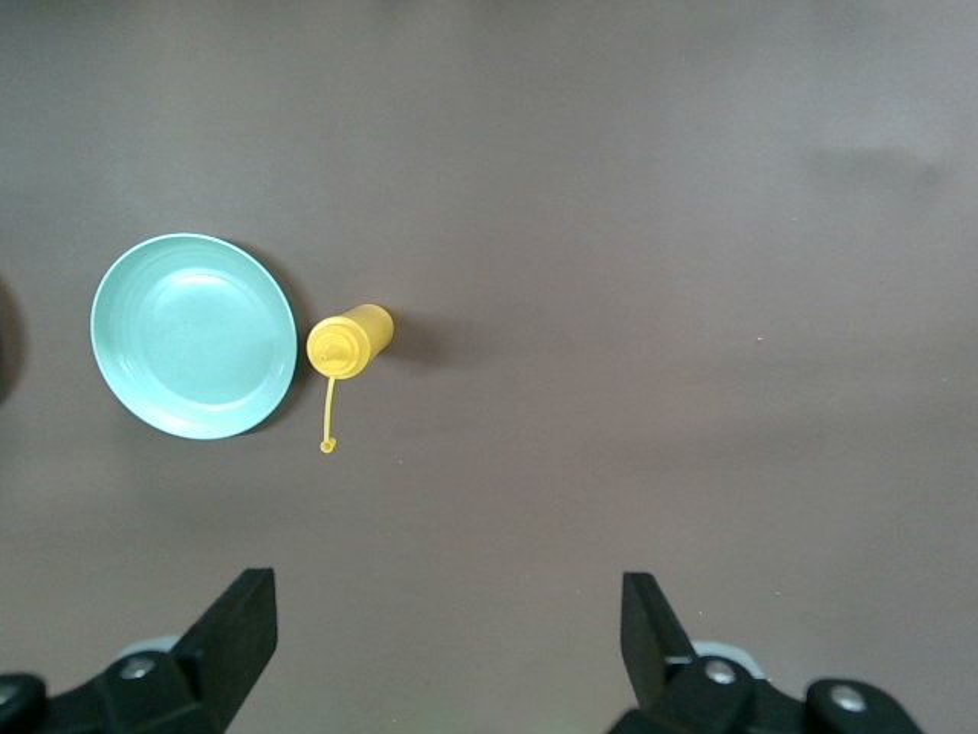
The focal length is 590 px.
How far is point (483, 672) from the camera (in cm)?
66.1
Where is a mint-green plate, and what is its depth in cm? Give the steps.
Position in the image: (194, 344)
Edge pixels: (194, 234), (194, 438)
Size in pixels = 438 - 234 = 204 px
True size ≈ 19.8 cm
Distance = focal length * true size / size in pixels = 590 * 19.8 / 204 = 57.3 cm
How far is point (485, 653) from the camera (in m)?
0.656
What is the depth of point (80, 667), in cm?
66.5
